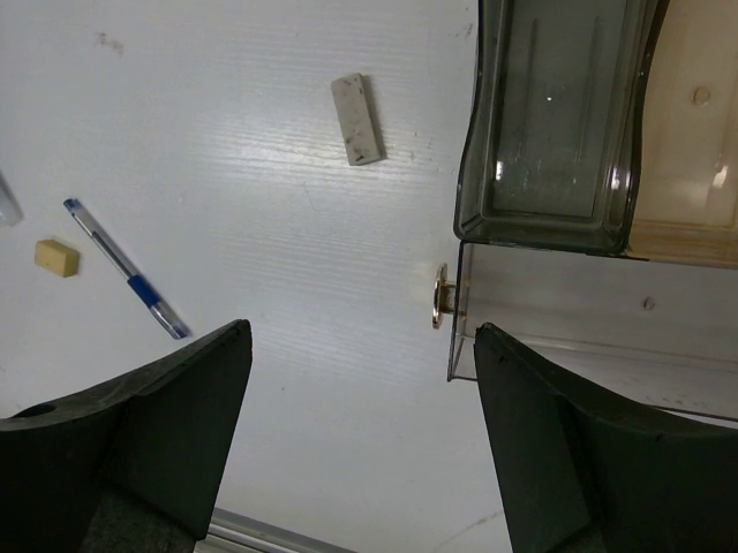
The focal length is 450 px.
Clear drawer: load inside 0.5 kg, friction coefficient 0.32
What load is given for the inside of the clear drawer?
The load inside the clear drawer is given as 0.5 kg.
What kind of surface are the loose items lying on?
A white tabletop
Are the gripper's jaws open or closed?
The gripper's jaws are open.
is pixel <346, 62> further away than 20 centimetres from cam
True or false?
True
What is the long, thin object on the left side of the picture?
It is a clear pen with a blue grip.
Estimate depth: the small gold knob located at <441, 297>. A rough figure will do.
Roughly 26 centimetres
